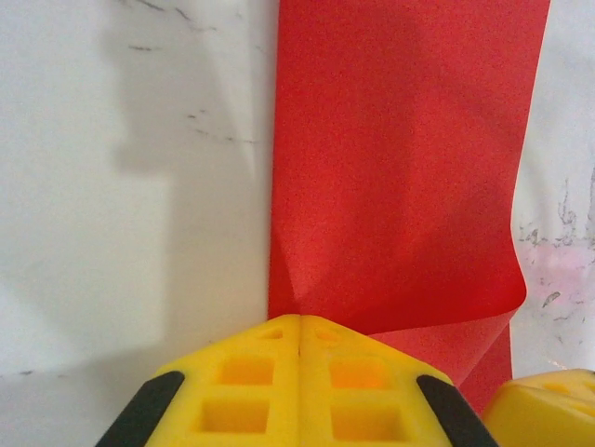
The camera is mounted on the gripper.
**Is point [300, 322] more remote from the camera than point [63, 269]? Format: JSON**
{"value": true}

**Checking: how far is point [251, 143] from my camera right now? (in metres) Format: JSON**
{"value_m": 0.076}

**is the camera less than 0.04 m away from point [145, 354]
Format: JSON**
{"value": false}

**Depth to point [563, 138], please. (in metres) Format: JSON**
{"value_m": 0.139}

